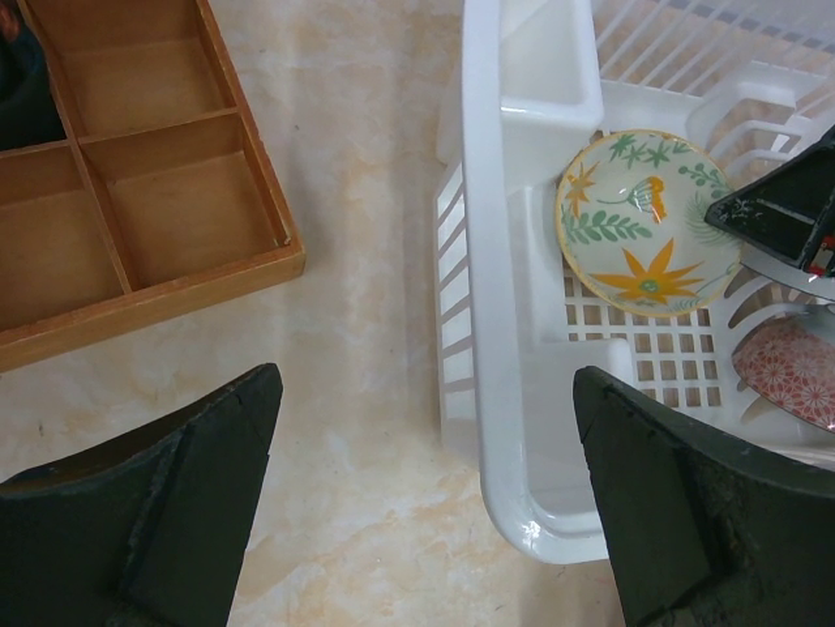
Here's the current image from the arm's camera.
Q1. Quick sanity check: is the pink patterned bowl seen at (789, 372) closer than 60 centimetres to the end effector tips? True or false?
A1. True.

